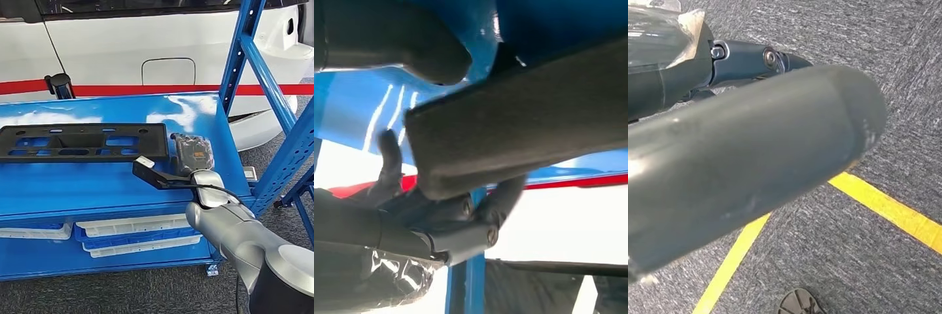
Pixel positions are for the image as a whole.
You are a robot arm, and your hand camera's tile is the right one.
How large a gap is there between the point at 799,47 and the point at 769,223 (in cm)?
37.5

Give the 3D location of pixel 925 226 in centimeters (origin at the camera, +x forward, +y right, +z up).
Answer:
(46.4, 21.4, -10.6)

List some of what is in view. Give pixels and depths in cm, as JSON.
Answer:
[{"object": "grey floor", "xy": [941, 98], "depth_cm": 49.3}]

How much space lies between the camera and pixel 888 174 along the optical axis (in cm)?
49.9

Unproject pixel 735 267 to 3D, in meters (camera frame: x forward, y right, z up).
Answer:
(0.588, -0.103, -0.228)

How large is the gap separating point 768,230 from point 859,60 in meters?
0.371

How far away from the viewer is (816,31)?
0.614 m

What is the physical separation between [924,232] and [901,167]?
0.105m

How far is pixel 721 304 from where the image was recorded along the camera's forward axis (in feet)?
1.863

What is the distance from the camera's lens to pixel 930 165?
18.84 inches

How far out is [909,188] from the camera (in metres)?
0.484

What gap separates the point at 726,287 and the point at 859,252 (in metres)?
0.274

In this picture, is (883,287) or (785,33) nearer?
(883,287)

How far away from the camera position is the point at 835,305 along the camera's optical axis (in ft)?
1.598

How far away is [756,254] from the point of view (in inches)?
22.04

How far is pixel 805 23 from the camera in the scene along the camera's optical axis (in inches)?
24.79

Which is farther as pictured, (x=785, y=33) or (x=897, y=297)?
(x=785, y=33)
